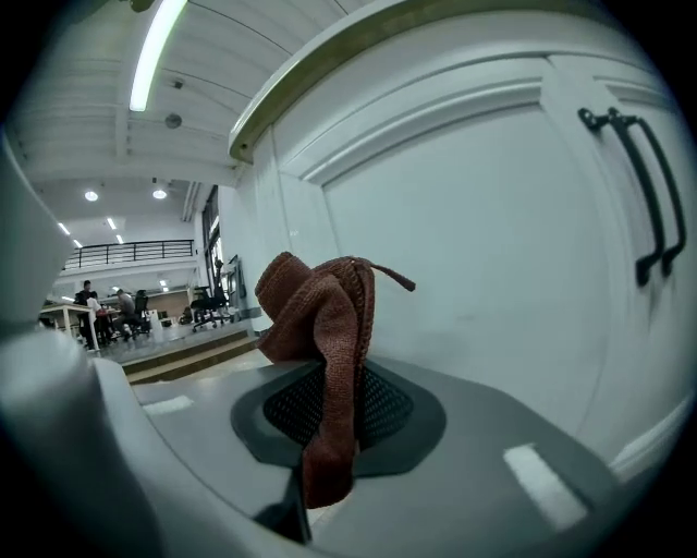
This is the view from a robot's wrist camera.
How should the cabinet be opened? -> Pull gently on a handle.
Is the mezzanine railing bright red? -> No, it's black.
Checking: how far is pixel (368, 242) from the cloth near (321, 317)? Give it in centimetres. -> Approximately 6.6 cm.
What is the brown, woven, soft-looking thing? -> A folded cloth.
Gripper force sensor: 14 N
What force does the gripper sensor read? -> 14 N
